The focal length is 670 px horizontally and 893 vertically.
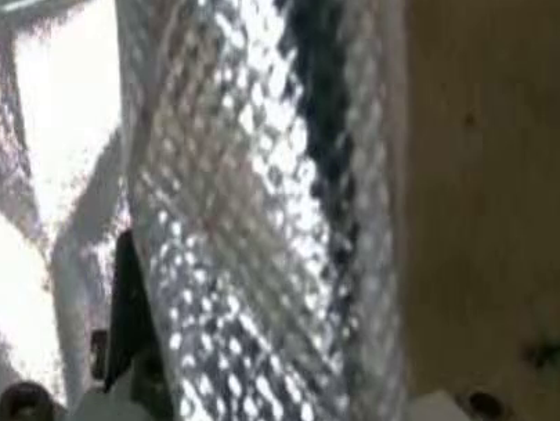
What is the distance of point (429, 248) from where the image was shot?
0.898 m

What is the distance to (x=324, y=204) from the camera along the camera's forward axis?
7.6cm

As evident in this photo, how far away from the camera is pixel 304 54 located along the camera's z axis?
2.89 inches

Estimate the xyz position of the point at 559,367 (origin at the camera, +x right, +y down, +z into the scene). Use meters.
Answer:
(0.332, 0.142, 0.896)

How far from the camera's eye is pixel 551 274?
0.922m

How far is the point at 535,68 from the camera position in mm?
990

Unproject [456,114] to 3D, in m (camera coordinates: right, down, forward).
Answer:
(0.230, -0.097, 0.957)

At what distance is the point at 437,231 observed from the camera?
2.993 ft

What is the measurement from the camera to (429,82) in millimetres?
957

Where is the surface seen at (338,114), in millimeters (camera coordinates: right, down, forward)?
(6, -8, 75)

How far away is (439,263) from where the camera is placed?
0.902 metres

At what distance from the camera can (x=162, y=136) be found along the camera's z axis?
0.074m
